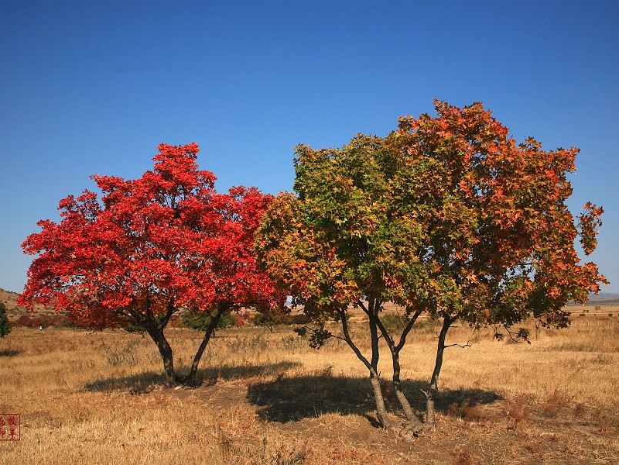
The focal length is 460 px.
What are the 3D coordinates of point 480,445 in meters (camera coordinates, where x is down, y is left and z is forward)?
(5.78, -4.66, 12.63)

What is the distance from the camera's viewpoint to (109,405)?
1811 centimetres

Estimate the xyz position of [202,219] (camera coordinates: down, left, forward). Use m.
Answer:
(-0.53, 4.48, 19.42)

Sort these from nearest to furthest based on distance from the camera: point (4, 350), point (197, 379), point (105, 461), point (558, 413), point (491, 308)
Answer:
point (105, 461), point (491, 308), point (558, 413), point (197, 379), point (4, 350)

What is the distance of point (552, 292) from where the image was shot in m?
11.9

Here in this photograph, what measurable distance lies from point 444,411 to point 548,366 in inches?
452

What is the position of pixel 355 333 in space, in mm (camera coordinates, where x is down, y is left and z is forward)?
(10368, -4727, 47656)

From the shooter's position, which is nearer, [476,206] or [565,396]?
[476,206]

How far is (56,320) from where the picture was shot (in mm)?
74875

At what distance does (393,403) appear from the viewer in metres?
17.8

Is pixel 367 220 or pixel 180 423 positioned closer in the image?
pixel 367 220

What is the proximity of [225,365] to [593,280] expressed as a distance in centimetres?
2142

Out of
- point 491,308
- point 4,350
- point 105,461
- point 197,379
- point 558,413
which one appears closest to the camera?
point 105,461

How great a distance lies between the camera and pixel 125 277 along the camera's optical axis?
1813 centimetres

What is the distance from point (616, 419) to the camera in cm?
1487

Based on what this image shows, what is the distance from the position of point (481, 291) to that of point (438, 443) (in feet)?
14.6

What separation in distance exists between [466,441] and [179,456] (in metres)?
7.80

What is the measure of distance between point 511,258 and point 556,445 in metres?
5.27

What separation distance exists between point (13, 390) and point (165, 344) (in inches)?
287

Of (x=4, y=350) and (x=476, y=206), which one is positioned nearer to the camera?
(x=476, y=206)

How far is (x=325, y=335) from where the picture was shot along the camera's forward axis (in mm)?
15258

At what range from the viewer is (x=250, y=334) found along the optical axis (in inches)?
2240

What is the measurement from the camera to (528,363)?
1029 inches
